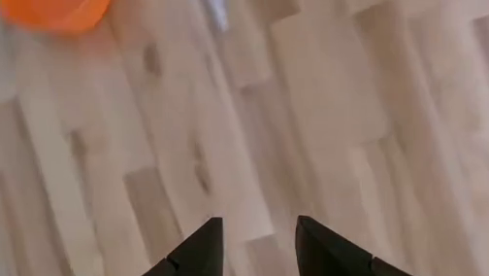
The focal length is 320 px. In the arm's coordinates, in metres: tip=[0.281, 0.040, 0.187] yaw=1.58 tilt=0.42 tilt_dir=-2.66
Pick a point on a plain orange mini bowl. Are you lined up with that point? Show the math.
Plain orange mini bowl: at (43, 20)
Where the gripper would land: (285, 197)
Gap right in the image: about -0.224 m
Gap up in the image: about 0.167 m
Image right, in the arm's axes = (cos(yaw), sin(yaw)) = (cos(1.58), sin(1.58)) = (-0.009, 1.000)
Image up, in the arm's axes = (-sin(yaw), cos(yaw)) = (-1.000, -0.009)
Move = gap right * image right + gap up * image up = -0.224 * (-0.009, 1.000) + 0.167 * (-1.000, -0.009) = (-0.165, -0.226) m
Goal = tip + move = (0.281, 0.040) + (-0.165, -0.226) = (0.116, -0.186) m
Distance to move = sqrt((-0.165)^2 + (-0.226)^2) = 0.280 m
Lined up (within 0.02 m)? 0.280 >= 0.02, so no
